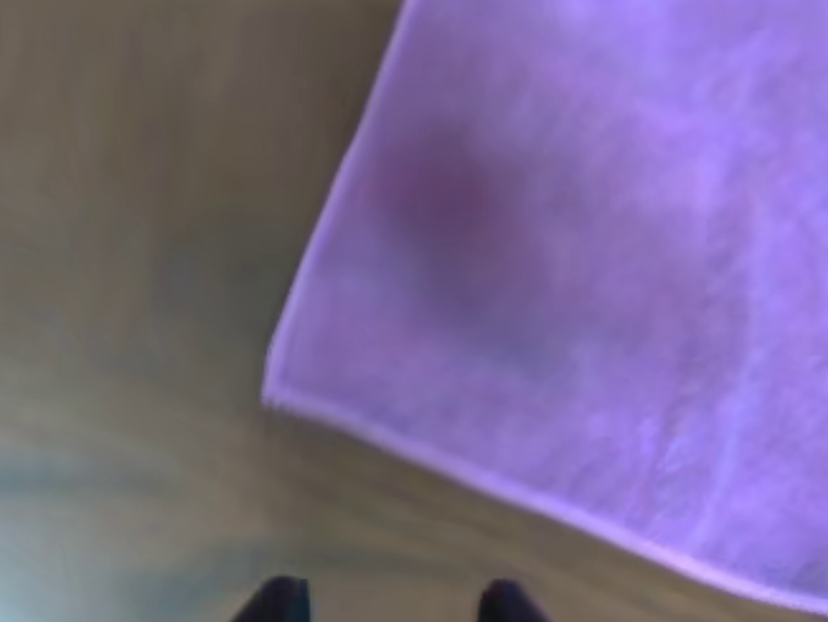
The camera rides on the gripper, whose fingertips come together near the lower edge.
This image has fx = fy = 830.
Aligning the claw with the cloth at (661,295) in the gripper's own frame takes 4 inches right and 2 inches down.
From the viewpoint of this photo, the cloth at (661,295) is 12 inches away.
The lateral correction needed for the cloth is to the right.
